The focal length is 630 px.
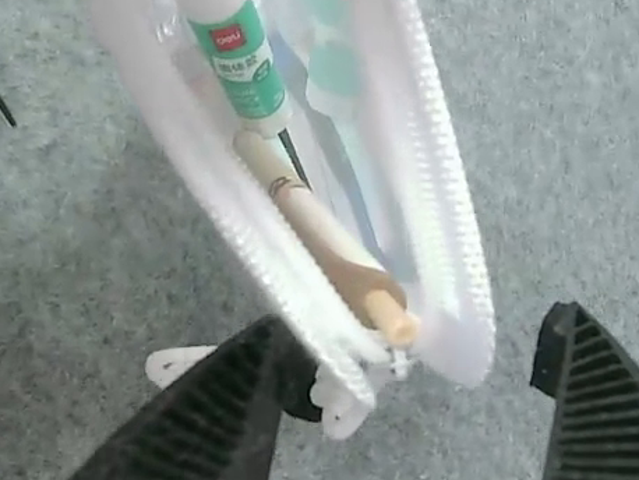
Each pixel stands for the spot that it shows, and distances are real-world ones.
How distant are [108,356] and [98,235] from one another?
0.049 metres

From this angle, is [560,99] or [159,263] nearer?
[159,263]

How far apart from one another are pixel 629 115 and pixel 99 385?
344mm

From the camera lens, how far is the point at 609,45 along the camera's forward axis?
0.395 m

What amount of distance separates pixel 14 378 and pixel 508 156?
266mm

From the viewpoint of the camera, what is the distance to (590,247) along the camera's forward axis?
0.369m

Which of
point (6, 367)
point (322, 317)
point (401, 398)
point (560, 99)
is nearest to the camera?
point (322, 317)

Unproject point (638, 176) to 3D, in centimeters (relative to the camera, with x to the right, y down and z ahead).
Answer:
(20.1, -4.0, 39.1)

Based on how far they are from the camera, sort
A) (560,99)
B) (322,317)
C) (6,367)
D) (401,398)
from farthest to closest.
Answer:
(560,99)
(401,398)
(6,367)
(322,317)

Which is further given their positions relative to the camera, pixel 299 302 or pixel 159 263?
pixel 159 263

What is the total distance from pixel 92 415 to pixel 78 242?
2.71 inches

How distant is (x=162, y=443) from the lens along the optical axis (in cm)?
9.5

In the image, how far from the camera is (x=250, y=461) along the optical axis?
0.326ft

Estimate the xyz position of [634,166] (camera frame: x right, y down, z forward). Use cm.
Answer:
(19.8, -4.6, 39.1)

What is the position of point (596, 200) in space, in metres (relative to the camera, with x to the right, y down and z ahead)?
(0.167, -0.024, 0.376)

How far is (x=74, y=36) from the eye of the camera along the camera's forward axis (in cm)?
27.3

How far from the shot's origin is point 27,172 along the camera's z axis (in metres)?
0.259

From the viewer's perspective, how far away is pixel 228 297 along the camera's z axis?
281 millimetres

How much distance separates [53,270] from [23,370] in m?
0.040

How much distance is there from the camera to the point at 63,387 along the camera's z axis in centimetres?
25.4

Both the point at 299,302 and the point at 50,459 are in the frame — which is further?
the point at 50,459

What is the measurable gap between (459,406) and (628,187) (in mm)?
181

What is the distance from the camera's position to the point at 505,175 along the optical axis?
13.85 inches
